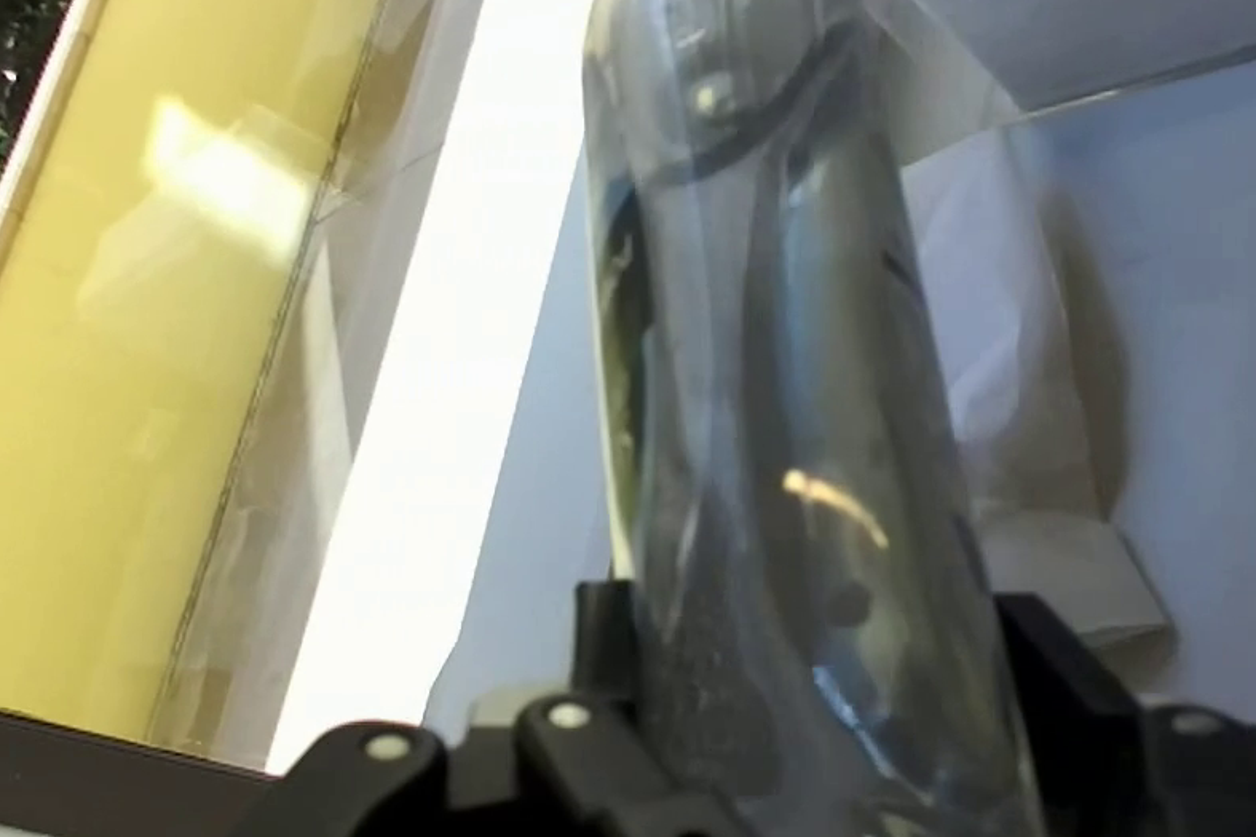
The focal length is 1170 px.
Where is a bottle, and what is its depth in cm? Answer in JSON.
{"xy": [829, 705], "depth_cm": 14.7}
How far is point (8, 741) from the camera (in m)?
0.415
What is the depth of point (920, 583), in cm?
15.0
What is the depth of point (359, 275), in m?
0.864
